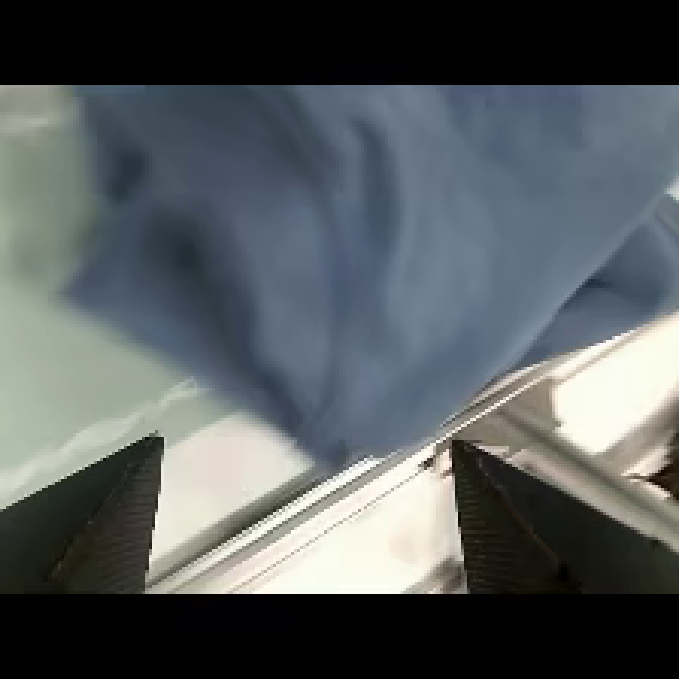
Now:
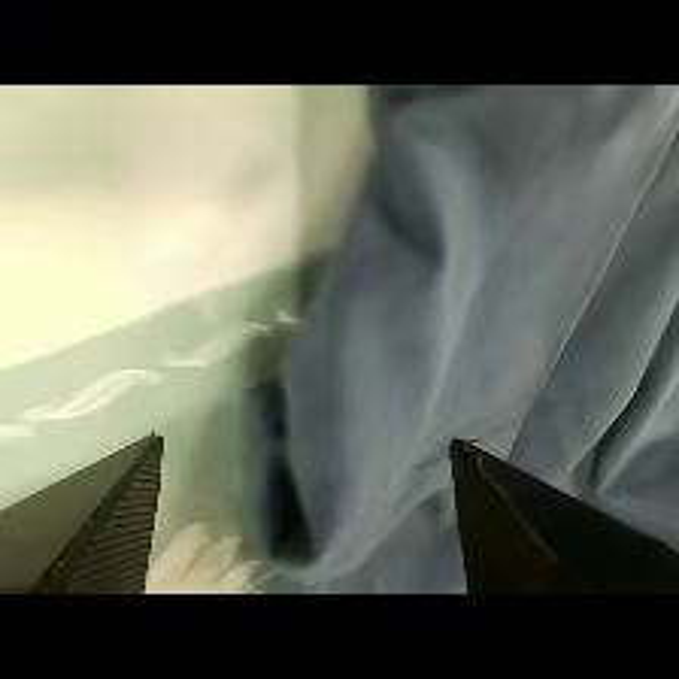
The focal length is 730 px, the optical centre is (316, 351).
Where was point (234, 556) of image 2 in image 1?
out of view
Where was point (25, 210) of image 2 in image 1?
out of view
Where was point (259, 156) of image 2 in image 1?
out of view
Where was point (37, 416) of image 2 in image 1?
out of view
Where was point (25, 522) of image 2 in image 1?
on the gripper
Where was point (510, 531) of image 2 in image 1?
on the gripper
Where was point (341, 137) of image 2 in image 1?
out of view
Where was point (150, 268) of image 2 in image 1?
out of view
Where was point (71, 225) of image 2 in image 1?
out of view
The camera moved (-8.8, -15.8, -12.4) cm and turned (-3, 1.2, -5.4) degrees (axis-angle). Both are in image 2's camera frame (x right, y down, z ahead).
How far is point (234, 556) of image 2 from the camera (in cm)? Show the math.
Same point in image 1: out of view, so can't triangulate
Depth ≈ 26.7 cm
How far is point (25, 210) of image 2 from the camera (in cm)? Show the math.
Same point in image 1: out of view, so can't triangulate
Depth ≈ 16.4 cm
